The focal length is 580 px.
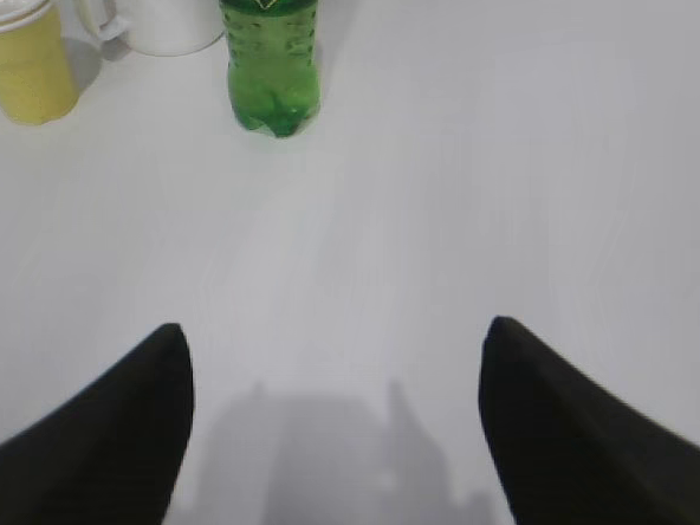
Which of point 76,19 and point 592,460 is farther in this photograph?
point 76,19

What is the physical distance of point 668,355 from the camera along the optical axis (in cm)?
28.5

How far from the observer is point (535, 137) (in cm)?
36.1

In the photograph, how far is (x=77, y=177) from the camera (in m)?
0.328

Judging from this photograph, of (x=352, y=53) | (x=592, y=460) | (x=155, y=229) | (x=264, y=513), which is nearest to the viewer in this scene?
(x=592, y=460)

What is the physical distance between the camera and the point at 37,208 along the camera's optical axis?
0.316 m

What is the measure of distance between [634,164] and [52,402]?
33.9cm

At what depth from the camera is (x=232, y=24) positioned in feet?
0.981

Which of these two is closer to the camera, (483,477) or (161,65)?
(483,477)

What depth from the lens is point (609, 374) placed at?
0.278 m

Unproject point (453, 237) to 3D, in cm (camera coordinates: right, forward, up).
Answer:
(5.7, 31.8, 1.4)

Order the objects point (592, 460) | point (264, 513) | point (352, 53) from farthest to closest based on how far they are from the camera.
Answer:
1. point (352, 53)
2. point (264, 513)
3. point (592, 460)

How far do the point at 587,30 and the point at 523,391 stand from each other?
40.3 centimetres

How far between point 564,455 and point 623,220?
27.8 centimetres

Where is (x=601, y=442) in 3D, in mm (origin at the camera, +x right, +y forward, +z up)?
(32, 76, -23)

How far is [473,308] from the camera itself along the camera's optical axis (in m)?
0.294

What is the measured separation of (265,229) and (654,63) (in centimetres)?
30.0

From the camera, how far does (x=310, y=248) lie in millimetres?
309

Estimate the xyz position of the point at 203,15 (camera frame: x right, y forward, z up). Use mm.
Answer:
(-96, 377, 161)

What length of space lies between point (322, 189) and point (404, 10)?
0.607 feet

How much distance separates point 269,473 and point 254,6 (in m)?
0.221

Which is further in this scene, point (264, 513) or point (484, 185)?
point (484, 185)

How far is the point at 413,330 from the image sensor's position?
28.6 centimetres
